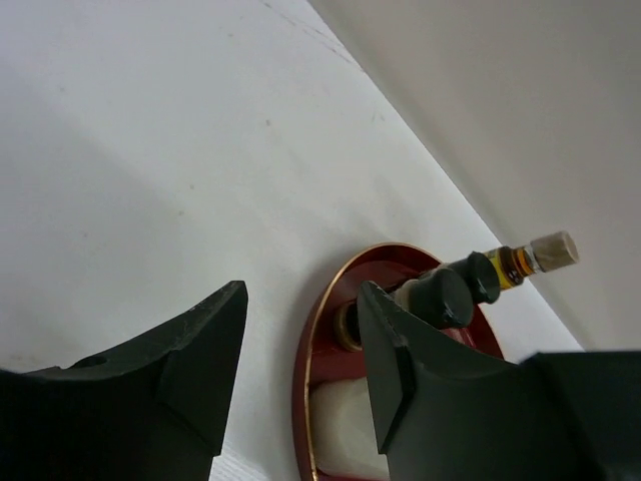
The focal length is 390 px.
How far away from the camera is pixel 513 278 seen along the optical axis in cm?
33.1

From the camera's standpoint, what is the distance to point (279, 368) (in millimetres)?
278

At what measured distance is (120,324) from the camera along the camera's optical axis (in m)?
0.221

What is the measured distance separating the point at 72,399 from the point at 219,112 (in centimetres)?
31.1

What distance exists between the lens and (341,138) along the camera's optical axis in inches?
16.87

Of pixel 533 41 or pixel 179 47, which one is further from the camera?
pixel 533 41

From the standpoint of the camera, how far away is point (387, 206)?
1.447ft

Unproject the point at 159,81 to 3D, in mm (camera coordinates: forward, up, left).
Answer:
(297, 126, 118)

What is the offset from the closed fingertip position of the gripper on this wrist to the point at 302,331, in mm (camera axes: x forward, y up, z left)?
(151, -49, 3)

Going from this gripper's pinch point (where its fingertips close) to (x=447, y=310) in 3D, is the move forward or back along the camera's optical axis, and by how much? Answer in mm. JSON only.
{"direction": "forward", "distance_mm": 97}

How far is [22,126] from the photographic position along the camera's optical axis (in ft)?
0.731

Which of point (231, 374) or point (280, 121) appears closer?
point (231, 374)

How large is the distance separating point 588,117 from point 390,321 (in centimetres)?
51.7

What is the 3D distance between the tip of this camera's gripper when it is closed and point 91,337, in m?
0.134

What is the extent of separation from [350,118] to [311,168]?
0.116 metres

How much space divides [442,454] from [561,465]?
0.031m

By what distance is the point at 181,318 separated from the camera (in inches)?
4.08

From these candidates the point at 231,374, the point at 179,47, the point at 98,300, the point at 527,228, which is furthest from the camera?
the point at 527,228

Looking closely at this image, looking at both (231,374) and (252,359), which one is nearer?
(231,374)

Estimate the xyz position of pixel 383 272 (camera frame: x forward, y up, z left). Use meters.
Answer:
(0.389, -0.026, -0.070)

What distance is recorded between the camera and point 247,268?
0.290 meters

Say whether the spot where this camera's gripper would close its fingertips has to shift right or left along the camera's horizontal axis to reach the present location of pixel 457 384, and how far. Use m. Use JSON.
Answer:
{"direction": "right", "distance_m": 0.022}

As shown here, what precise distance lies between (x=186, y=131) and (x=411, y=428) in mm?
281

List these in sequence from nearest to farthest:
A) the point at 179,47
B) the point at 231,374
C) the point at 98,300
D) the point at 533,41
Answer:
1. the point at 231,374
2. the point at 98,300
3. the point at 179,47
4. the point at 533,41

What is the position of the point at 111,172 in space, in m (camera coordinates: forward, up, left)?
(0.248, 0.047, 0.129)

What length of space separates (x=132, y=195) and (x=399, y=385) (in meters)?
0.226

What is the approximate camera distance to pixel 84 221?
0.227 metres
